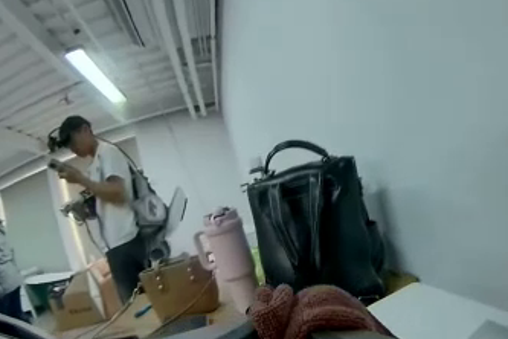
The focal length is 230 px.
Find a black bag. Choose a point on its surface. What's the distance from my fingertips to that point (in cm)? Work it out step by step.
Where the fingertips would meet: pixel (267, 306), depth ~ 10.7 cm
Black bag: pixel (318, 234), depth ~ 42.3 cm
Forward = object depth - fingertip depth = 42.3 - 10.7 = 31.6 cm
Right of the fingertips ~ 7.5 cm
Down from the fingertips ~ 1.5 cm
Distance = sqrt(forward**2 + right**2 + down**2) = sqrt(31.6**2 + 7.5**2 + 1.5**2) = 32.5 cm
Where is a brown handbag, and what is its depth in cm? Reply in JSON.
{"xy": [179, 287], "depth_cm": 56.8}
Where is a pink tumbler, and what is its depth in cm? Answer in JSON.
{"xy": [223, 231], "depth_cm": 51.1}
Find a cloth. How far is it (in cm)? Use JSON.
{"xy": [293, 315], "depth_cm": 9.5}
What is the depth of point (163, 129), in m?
3.70
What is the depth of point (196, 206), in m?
3.67
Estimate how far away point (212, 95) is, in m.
3.43
